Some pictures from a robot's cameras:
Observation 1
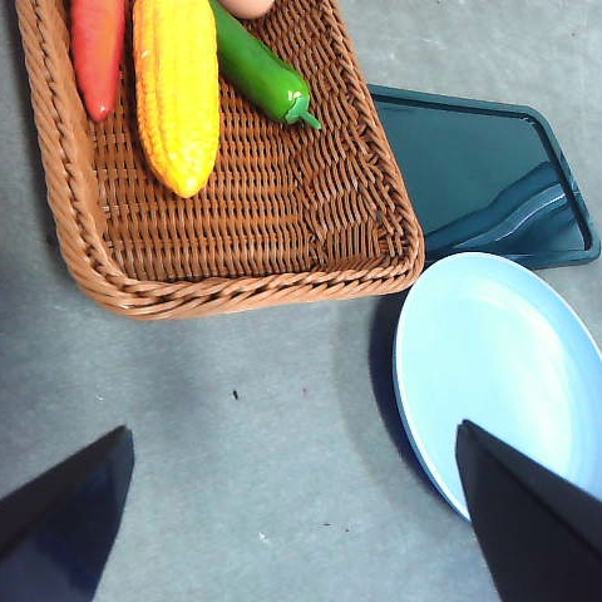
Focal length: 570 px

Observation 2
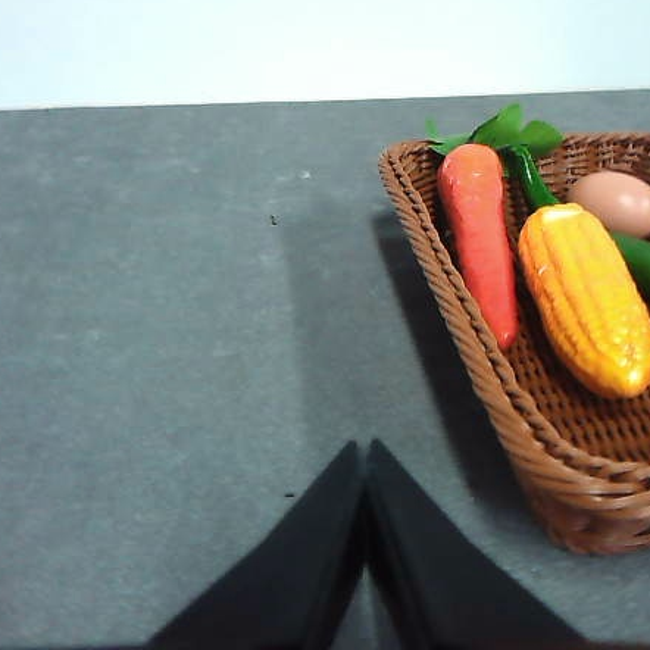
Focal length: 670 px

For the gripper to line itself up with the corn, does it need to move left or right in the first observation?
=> left
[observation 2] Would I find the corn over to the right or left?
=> right
